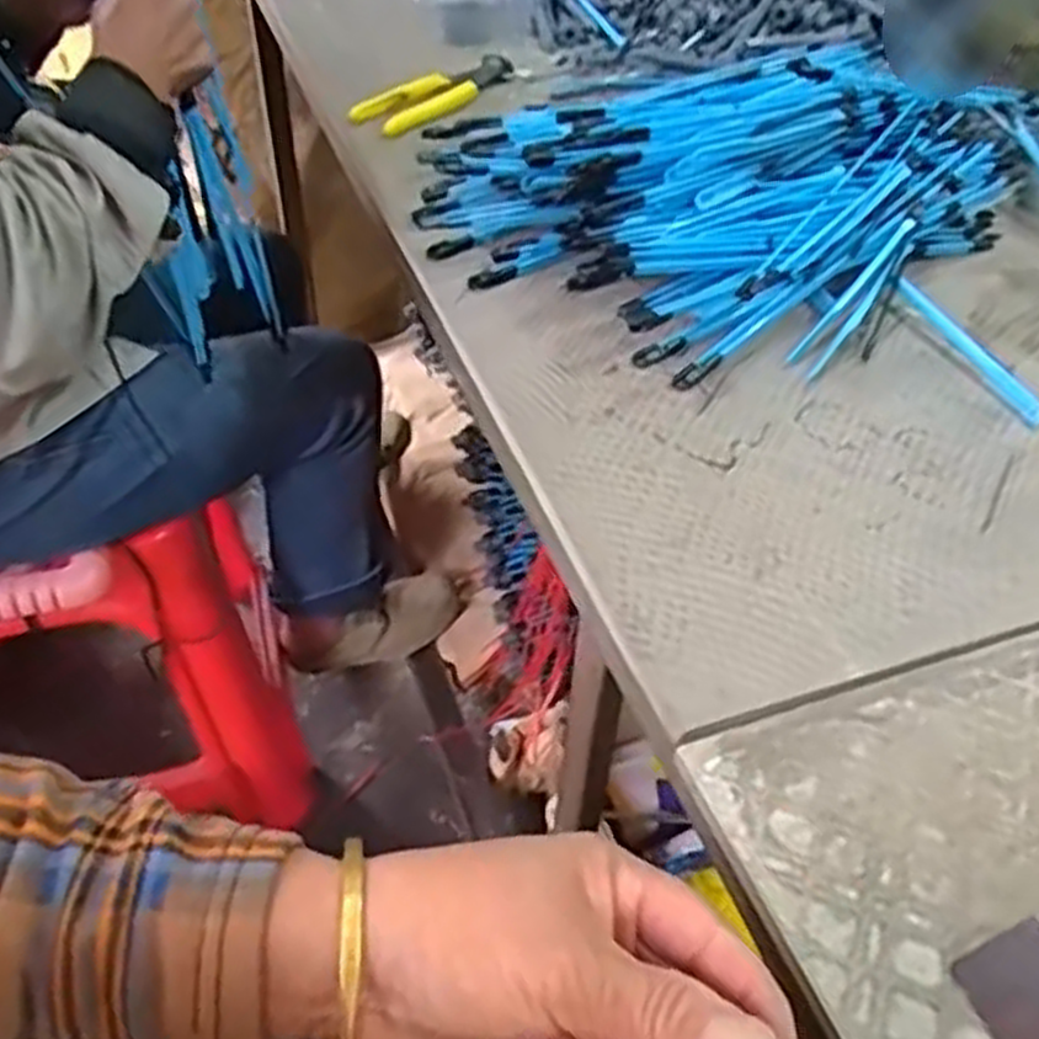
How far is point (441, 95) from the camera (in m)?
0.790
